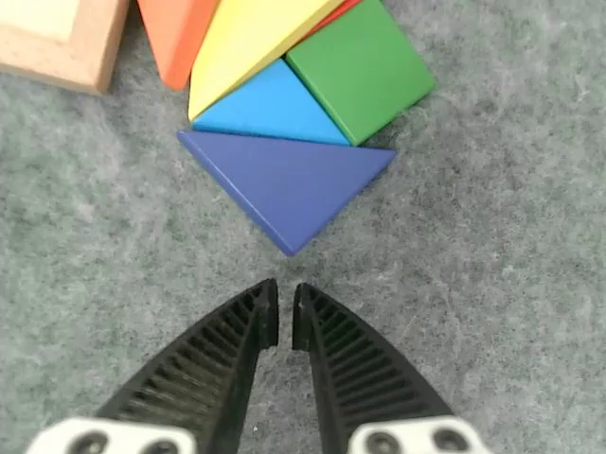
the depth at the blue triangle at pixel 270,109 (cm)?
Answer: Maybe 12.7 cm.
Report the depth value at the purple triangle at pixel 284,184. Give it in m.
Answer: 0.124 m or so.
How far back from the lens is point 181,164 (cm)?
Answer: Looks like 12.9 cm.
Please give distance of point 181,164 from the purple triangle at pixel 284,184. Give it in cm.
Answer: I get 3.2 cm.
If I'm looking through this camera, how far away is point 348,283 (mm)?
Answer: Point 348,283 sits about 138 mm away.
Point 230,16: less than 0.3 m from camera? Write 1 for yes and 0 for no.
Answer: 1
